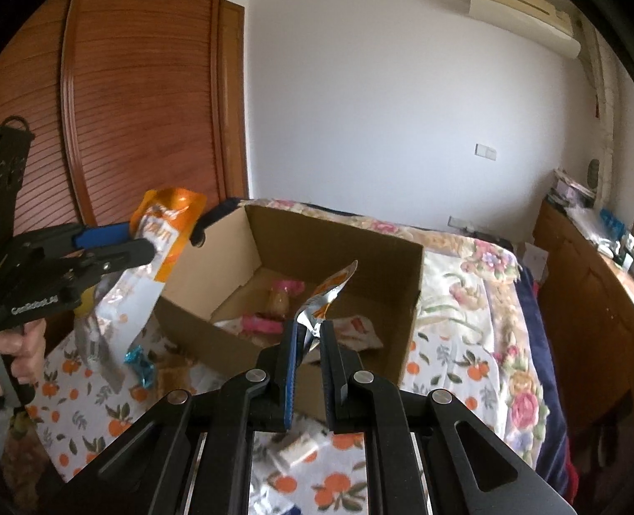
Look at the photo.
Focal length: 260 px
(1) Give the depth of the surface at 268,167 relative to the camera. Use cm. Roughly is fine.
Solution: 218
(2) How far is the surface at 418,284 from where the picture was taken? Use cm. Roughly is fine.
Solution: 27
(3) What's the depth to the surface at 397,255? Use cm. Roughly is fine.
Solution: 36
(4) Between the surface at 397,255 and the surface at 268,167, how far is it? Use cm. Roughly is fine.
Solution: 206
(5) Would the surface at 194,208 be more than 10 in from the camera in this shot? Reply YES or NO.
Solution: NO
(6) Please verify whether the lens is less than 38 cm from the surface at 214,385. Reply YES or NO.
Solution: YES
